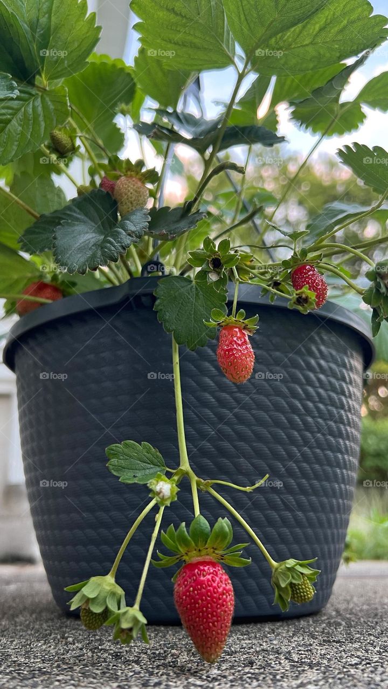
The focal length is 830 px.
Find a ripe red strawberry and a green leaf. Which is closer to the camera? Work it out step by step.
Ripe red strawberry: at (206, 605), depth ≈ 31.6 cm
Green leaf: at (211, 135), depth ≈ 42.3 cm
Depths: 31.6 < 42.3
Closer to the camera: ripe red strawberry
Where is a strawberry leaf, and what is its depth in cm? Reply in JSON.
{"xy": [95, 232], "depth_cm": 41.0}
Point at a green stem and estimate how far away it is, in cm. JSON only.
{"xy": [221, 128], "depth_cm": 41.8}
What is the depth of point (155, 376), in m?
0.413
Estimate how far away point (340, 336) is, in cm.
44.7
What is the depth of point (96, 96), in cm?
49.8
